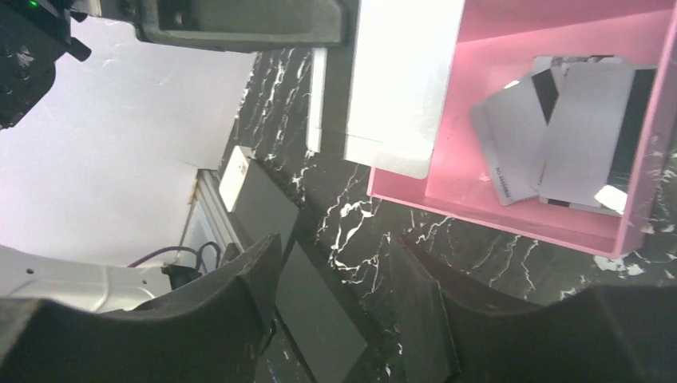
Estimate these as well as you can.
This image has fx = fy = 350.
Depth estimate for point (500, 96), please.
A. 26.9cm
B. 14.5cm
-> A
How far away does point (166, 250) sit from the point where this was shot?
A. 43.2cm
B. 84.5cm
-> B
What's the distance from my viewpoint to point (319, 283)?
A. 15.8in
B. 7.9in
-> A
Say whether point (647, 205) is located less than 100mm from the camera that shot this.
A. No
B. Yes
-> A
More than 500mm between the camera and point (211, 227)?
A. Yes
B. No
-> A
